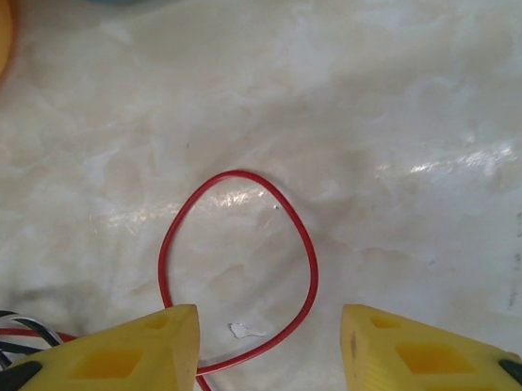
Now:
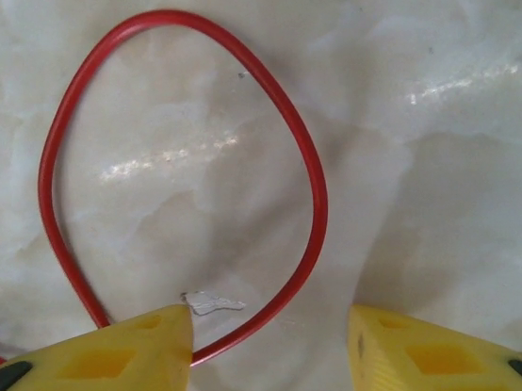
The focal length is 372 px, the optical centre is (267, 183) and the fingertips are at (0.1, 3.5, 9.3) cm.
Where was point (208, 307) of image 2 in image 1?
[243, 333]
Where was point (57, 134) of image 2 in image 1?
[175, 225]
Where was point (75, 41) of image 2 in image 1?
[191, 180]
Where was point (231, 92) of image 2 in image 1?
[270, 215]
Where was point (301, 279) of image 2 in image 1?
[302, 317]
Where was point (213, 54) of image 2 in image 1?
[263, 195]
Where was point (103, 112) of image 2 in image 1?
[200, 217]
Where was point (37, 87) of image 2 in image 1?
[164, 199]
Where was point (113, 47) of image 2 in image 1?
[211, 185]
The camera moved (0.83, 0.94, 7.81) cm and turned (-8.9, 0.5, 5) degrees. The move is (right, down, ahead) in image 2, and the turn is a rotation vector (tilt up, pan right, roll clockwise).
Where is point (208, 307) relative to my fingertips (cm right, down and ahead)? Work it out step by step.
Same point in image 1: (243, 333)
Lens distortion: small
Without the rotation = (243, 333) rotated by (8.9, -0.5, -5) degrees = (251, 271)
Parallax in x = 251 - 208 = 43 px
Pixels from centre = 251 - 267 = -16 px
Depth = (focal length × move right - pixels from centre × move ahead) / parallax = (372 × 0.83 - (-16) × 7.81) / 43 = (308.76 - (-124.96)) / 43 = 433.72 / 43 = 10.1 cm
Right of the camera = (x - centre x) × depth / focal length = (208 - 267) × 10.1 / 372 = -1.6 cm
Down from the camera = (y - centre y) × depth / focal length = (307 - 183) × 10.1 / 372 = 3.4 cm
Offset = (right, down, depth) - fingertips = (-1.6, 3.4, 10.1) - (0.1, 3.5, 9.3) = (-1.7, -0.1, 0.8) cm
Between the fingers? maybe
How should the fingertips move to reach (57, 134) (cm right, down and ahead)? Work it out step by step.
Same point in image 1: (175, 225)
Lens distortion: small
Without the rotation = (175, 225) rotated by (8.9, -0.5, -5) degrees = (174, 175)
Parallax in x = 174 - 57 = 117 px
Pixels from centre = 174 - 267 = -93 px
Depth = (focal length × move right - pixels from centre × move ahead) / parallax = (372 × 0.83 - (-93) × 7.81) / 117 = (308.76 - (-726.33)) / 117 = 1035.09 / 117 = 8.8 cm
Right of the camera = (x - centre x) × depth / focal length = (57 - 267) × 8.8 / 372 = -5.0 cm
Down from the camera = (y - centre y) × depth / focal length = (134 - 183) × 8.8 / 372 = -1.2 cm
Offset = (right, down, depth) - fingertips = (-5.0, -1.2, 8.8) - (0.1, 3.5, 9.3) = (-5.1, -4.7, -0.5) cm
Between the fingers? no
